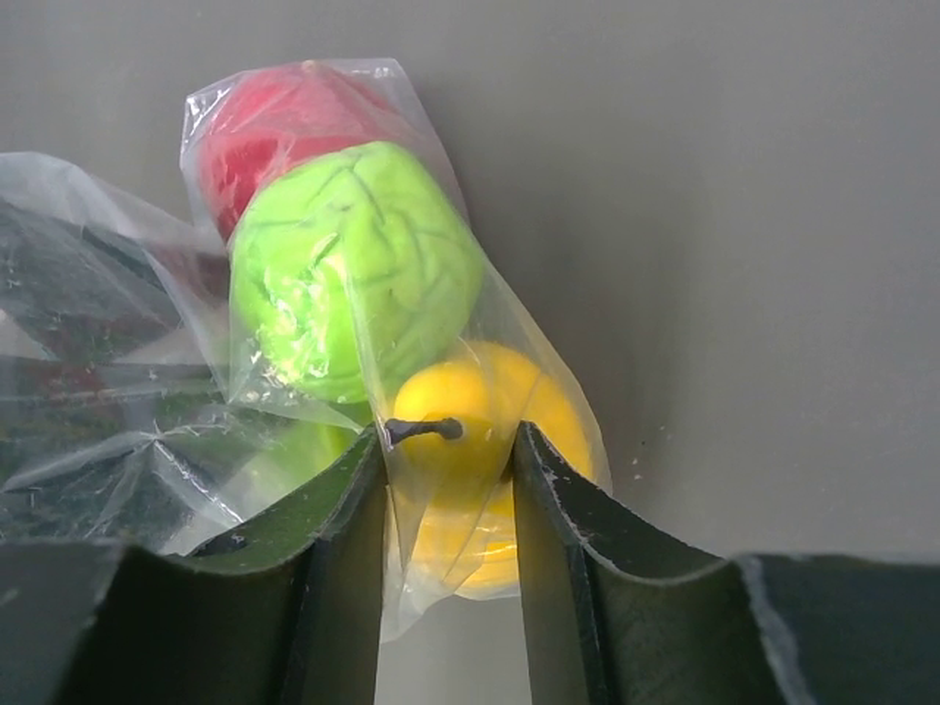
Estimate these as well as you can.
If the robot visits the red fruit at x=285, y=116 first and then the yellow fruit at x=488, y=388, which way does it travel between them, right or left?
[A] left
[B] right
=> B
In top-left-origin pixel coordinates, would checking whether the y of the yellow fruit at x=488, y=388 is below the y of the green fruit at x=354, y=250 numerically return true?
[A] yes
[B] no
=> B
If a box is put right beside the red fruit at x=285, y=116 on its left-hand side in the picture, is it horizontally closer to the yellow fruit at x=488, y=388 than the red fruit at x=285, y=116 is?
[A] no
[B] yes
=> A
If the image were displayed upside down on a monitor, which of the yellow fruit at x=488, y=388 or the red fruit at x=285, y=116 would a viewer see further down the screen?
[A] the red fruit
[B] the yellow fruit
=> A
